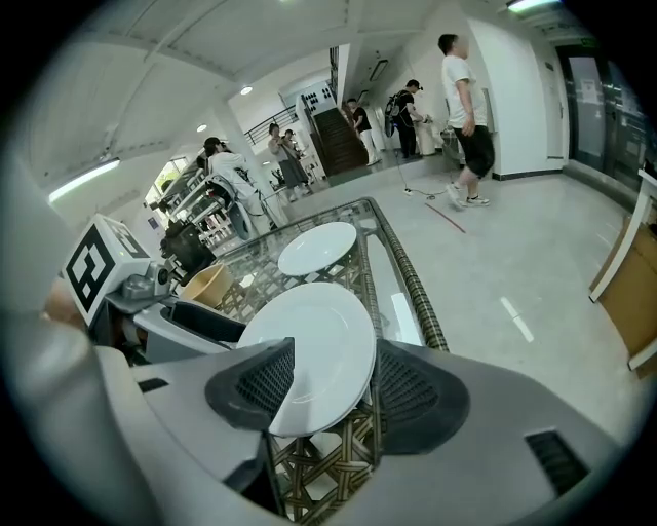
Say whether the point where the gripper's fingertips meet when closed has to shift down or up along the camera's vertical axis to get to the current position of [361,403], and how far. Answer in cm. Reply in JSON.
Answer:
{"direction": "down", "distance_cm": 6.4}

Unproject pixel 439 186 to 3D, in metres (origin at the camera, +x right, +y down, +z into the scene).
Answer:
(1.555, -1.128, 1.833)

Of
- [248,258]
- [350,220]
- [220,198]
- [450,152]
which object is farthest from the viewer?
[450,152]

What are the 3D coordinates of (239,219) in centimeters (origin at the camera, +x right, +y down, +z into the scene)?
(-109.1, -53.8, 164.3)

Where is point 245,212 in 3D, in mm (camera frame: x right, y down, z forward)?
(-1003, -613, 1626)

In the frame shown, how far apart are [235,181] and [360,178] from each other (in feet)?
6.589

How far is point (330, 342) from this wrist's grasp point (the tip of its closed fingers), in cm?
3.7

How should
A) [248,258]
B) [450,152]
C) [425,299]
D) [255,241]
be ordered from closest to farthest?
[425,299] < [248,258] < [255,241] < [450,152]

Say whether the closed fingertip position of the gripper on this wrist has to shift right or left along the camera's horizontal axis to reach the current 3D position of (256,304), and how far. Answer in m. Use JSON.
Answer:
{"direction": "left", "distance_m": 0.127}

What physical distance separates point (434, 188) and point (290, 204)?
2.532 metres

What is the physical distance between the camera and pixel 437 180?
6.630ft

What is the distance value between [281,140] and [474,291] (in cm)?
345.4

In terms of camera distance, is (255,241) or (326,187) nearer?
(255,241)

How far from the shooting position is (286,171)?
271.2 centimetres

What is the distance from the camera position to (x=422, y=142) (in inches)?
94.04

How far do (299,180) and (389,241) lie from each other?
3.164 meters

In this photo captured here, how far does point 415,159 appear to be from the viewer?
7.797ft

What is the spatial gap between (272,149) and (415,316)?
11.195 ft

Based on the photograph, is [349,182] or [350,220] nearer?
[350,220]

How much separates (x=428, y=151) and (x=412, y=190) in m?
1.482

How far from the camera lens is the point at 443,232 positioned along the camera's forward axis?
116.5 centimetres

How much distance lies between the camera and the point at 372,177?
2.488 meters

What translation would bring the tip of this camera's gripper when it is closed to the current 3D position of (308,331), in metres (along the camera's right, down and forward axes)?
(-0.015, 0.009, 0.031)

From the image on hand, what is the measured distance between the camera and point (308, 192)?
10.142 ft

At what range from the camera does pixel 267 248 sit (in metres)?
0.426

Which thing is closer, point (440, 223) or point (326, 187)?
point (440, 223)

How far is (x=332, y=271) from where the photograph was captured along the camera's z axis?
0.242 m
